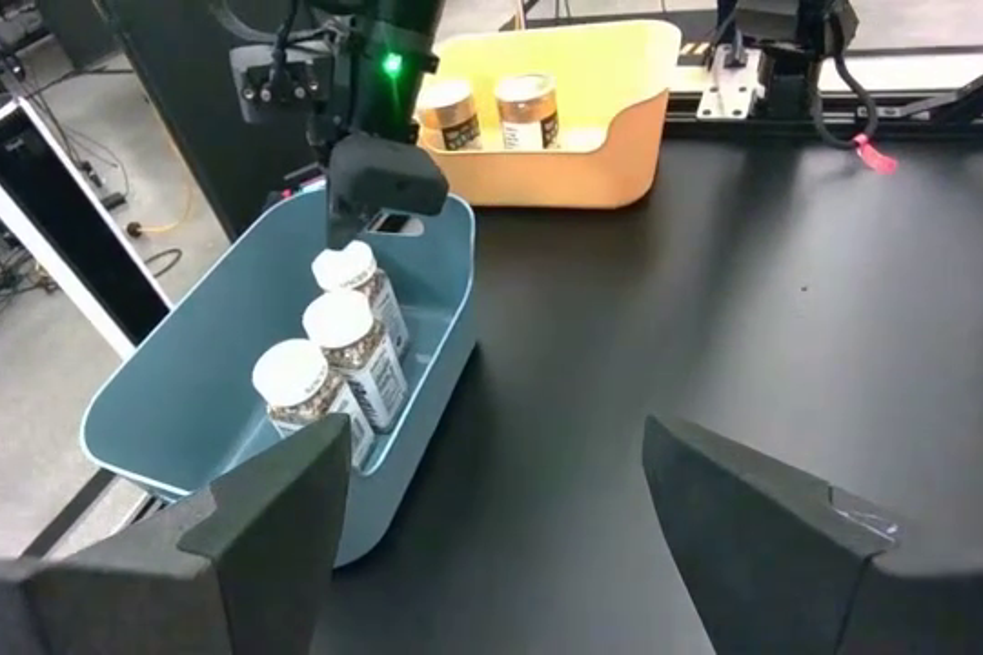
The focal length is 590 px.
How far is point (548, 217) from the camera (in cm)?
59.9
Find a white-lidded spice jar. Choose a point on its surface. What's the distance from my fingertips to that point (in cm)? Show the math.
Where the fingertips would meet: at (500, 436), depth ≈ 11.0 cm
White-lidded spice jar: at (344, 330), depth ≈ 38.5 cm
Ahead = object depth - fingertip depth = 38.5 - 11.0 = 27.5 cm
Right of the fingertips ≈ -7.6 cm
Down from the fingertips ≈ -2.1 cm
Straight-line distance = sqrt(ahead^2 + right^2 + down^2) = sqrt(27.5^2 + (-7.6)^2 + (-2.1)^2) = 28.6 cm
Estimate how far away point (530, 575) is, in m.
0.35
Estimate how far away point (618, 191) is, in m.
0.56
